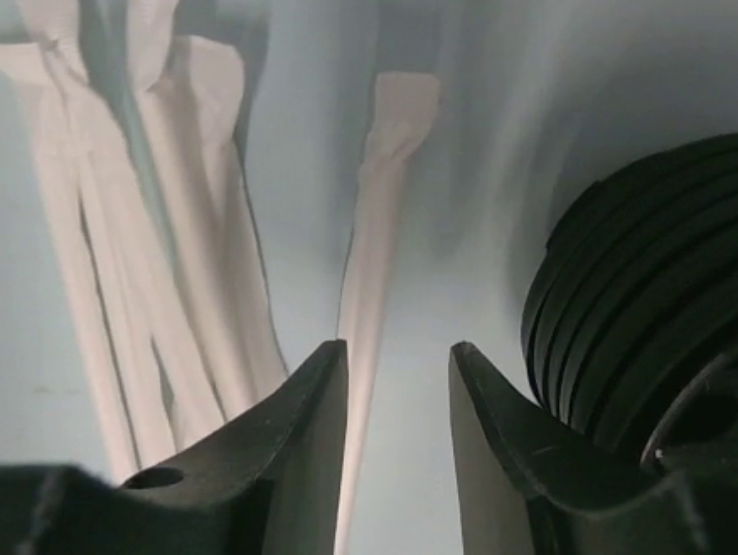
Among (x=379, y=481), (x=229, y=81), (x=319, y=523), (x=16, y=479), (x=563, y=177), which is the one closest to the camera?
(x=16, y=479)

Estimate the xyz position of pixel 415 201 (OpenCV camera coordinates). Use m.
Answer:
(0.011, -0.019, 0.164)

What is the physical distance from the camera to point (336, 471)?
0.420 feet

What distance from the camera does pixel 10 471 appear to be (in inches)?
1.42

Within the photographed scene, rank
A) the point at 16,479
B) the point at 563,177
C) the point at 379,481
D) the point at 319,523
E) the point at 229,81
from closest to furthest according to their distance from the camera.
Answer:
the point at 16,479 < the point at 319,523 < the point at 229,81 < the point at 563,177 < the point at 379,481

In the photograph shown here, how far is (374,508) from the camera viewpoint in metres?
0.226

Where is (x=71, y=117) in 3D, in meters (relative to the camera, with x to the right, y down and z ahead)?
(-0.066, -0.036, 0.149)

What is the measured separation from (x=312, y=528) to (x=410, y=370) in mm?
99

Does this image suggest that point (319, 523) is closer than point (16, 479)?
No

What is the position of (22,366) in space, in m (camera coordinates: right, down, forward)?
(-0.097, 0.025, 0.188)

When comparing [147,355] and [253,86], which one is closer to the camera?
[253,86]

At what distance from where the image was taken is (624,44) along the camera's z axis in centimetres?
14.4

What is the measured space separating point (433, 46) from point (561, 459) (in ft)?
0.320

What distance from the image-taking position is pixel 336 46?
0.145m

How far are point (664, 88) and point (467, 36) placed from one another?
4.8cm

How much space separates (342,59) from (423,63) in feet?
0.059

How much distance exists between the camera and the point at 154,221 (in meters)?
0.155

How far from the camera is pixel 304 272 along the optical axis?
17.5 centimetres

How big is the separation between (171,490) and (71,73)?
10.6 centimetres

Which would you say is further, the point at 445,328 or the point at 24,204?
the point at 445,328

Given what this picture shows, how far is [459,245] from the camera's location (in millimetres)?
171

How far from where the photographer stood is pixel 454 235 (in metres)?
0.170

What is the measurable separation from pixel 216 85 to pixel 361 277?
0.061 metres
